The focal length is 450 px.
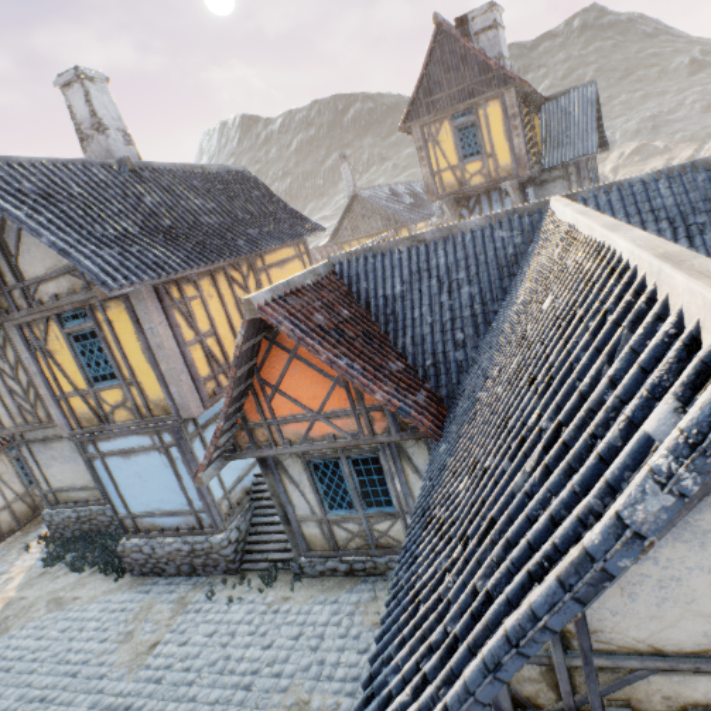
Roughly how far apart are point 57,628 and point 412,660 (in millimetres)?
12057

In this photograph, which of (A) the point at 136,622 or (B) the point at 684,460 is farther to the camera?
(A) the point at 136,622

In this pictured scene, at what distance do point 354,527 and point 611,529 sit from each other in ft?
28.2

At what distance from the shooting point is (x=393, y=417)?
7.66 meters

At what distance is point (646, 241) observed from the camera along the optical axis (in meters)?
2.45

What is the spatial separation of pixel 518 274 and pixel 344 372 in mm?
3536

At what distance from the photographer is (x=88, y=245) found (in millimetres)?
8779

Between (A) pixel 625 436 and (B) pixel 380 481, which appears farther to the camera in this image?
(B) pixel 380 481

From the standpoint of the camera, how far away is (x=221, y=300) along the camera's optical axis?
11.5 m

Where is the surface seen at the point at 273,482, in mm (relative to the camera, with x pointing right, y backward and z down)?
(-1689, -9843, 2669)

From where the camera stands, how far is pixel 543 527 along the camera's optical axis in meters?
2.08

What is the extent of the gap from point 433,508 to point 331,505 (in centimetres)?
518

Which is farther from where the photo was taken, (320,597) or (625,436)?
(320,597)

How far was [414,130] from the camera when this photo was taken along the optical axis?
17.5 metres

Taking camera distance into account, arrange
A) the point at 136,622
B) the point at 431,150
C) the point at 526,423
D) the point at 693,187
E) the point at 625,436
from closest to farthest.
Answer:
the point at 625,436 < the point at 526,423 < the point at 693,187 < the point at 136,622 < the point at 431,150

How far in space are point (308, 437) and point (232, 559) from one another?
15.3ft

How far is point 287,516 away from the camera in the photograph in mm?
10068

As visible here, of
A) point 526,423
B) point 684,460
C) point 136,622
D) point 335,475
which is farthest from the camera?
point 136,622

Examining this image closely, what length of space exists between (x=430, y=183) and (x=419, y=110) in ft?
8.94

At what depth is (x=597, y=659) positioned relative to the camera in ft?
9.14

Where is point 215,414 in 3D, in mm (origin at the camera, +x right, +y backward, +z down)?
(-3401, -11551, 1439)

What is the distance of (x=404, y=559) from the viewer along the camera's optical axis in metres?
4.67

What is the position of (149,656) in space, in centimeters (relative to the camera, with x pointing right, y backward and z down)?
(-410, -970, 604)
